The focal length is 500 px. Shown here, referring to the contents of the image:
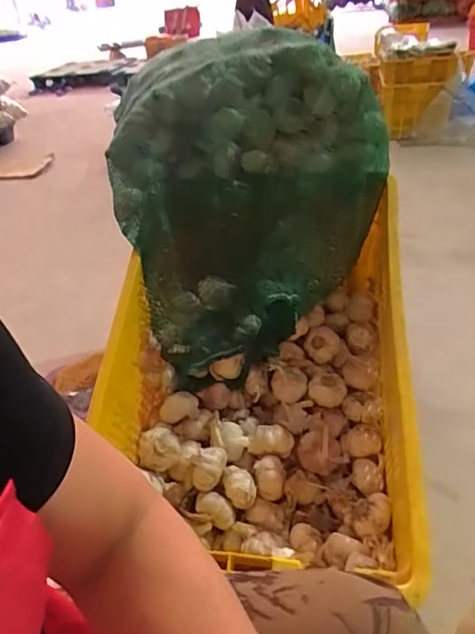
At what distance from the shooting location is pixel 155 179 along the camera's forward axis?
0.70 metres

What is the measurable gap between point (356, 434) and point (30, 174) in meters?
2.26

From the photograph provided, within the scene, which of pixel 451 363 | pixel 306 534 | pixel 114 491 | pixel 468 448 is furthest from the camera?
pixel 451 363

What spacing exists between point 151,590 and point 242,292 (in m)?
0.47

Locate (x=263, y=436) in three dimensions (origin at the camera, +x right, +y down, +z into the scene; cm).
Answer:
(3.4, 15.8, 66.8)

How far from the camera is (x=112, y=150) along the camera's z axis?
0.74 m

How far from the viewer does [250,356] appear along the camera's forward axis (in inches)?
28.45

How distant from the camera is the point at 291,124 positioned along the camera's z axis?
2.131 ft

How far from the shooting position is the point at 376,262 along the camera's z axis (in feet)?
2.76

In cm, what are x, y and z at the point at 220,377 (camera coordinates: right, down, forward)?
(-2.4, 8.5, 71.5)

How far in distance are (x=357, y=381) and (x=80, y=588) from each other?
1.550 feet

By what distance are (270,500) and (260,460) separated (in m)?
0.05

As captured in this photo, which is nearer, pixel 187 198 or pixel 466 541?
pixel 187 198

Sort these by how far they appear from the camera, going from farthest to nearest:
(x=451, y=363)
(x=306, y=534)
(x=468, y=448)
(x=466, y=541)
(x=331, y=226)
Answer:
(x=451, y=363), (x=468, y=448), (x=466, y=541), (x=331, y=226), (x=306, y=534)

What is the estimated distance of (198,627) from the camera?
0.969 feet

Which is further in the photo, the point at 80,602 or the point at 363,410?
the point at 363,410

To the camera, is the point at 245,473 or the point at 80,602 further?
the point at 245,473

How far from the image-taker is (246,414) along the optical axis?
0.73 metres

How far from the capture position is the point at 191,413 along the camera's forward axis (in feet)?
2.28

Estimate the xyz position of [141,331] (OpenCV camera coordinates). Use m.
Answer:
(-0.134, 0.021, 0.704)

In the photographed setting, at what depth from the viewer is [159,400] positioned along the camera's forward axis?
746 millimetres

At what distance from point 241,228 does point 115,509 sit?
44.6cm

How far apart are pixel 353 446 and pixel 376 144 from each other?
0.40 m
